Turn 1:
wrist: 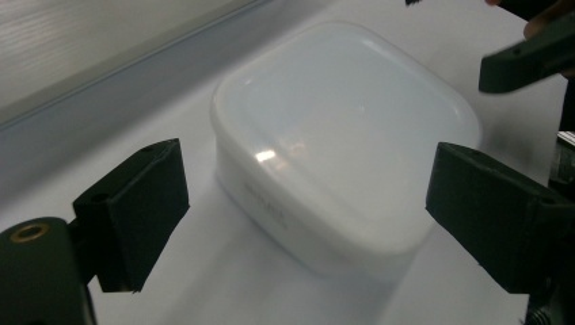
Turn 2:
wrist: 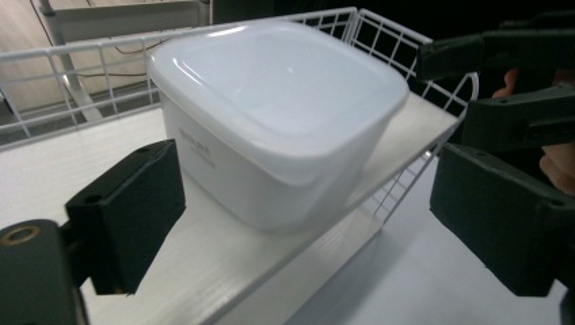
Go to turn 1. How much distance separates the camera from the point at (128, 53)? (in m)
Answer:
0.202 m
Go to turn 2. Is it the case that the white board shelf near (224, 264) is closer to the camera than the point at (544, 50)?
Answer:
yes
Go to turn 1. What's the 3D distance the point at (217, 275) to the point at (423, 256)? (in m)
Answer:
0.126 m
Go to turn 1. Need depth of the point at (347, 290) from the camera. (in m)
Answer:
0.162 m
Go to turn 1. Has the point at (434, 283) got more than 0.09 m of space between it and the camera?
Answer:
yes
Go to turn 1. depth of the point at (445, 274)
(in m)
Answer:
0.181 m
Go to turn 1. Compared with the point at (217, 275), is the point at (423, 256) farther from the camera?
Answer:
yes
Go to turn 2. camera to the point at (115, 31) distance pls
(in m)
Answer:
1.443 m
